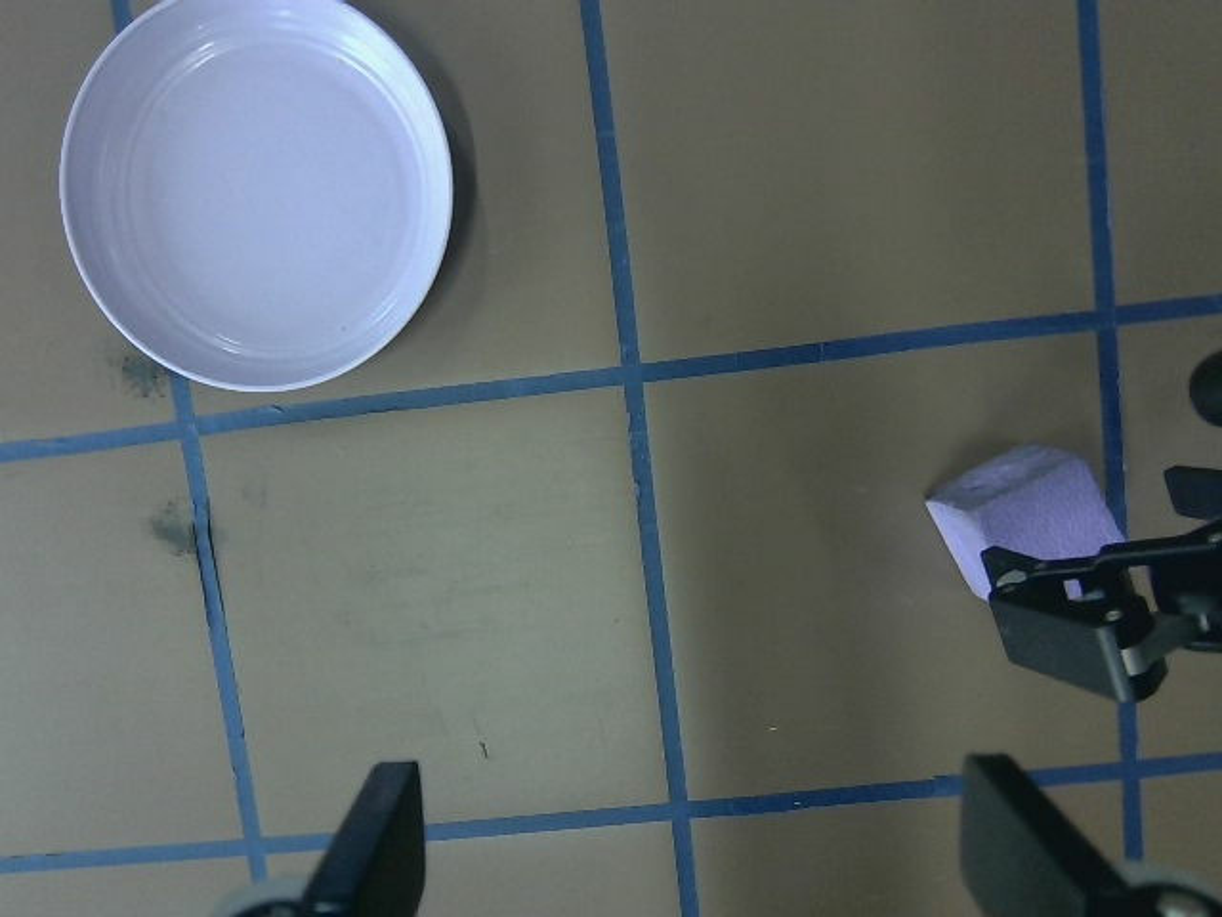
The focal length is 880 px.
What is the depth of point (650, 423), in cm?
45.8
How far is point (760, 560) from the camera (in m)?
0.463
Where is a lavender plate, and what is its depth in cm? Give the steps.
Location: (260, 180)
Endpoints: (60, 196), (453, 196)
Apparent span = 453 - 60 = 393 px
Physical span ≈ 19.7 cm
Distance from the camera = focal length · physical span / apparent span = 880 · 19.7 / 393 = 44.1 cm
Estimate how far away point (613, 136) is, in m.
0.444
